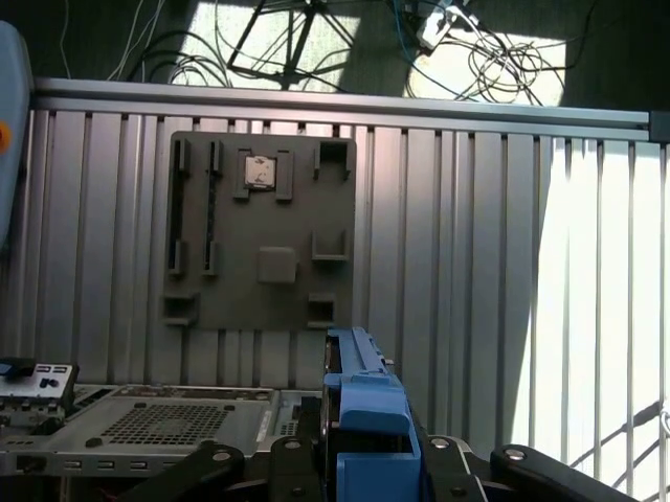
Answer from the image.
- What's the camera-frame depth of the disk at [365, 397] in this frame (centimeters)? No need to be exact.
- That's 11 cm.
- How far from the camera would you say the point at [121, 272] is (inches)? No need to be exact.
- I'd say 18 in.
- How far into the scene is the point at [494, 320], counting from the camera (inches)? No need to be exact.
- Maybe 19 in.
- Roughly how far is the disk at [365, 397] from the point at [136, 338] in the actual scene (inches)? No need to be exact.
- Close to 16 in.
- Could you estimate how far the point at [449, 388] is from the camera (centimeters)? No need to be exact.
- Approximately 47 cm.
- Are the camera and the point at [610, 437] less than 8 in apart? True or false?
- false
